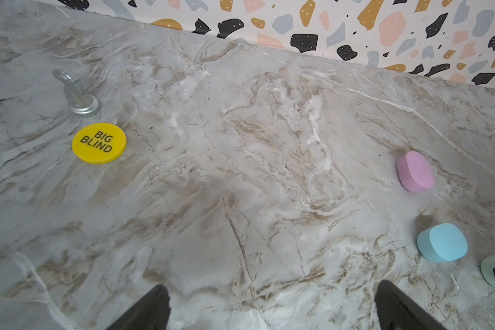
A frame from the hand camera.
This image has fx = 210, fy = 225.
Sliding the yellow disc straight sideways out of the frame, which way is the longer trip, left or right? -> right
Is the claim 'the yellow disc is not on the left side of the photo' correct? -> no
